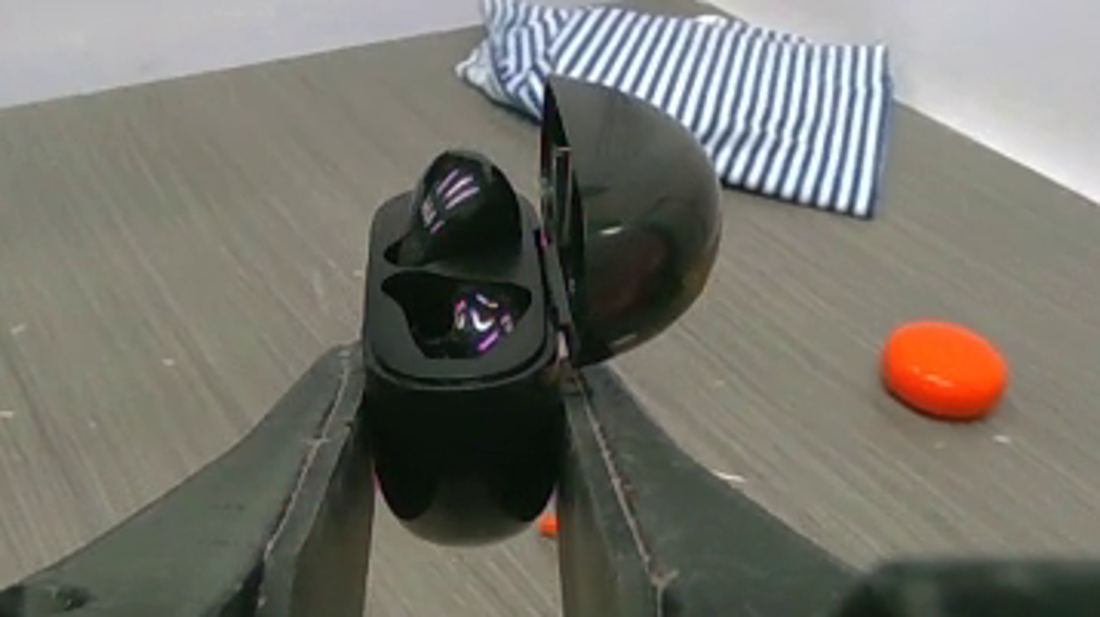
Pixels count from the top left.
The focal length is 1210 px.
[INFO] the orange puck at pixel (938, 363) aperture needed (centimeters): 4.8
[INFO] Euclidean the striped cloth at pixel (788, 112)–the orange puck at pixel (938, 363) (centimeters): 24.4
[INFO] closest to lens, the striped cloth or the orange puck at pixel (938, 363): orange puck
